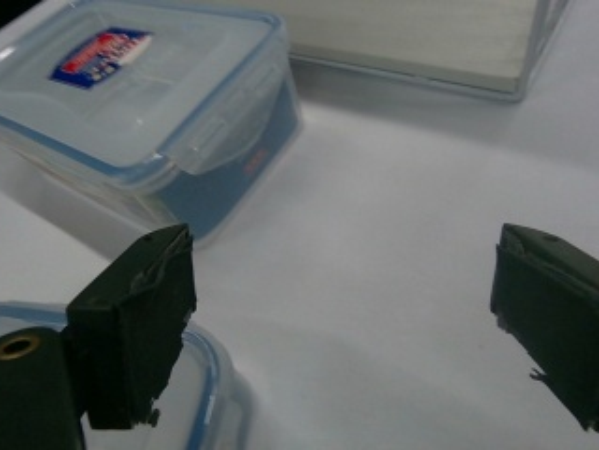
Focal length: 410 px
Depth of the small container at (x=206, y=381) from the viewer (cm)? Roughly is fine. Approx. 18cm
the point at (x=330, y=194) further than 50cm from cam No
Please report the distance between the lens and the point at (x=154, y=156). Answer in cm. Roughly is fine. Approx. 17cm
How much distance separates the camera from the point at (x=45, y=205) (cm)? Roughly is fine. Approx. 28cm
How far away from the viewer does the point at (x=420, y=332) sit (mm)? Approx. 170mm
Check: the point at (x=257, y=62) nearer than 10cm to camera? No
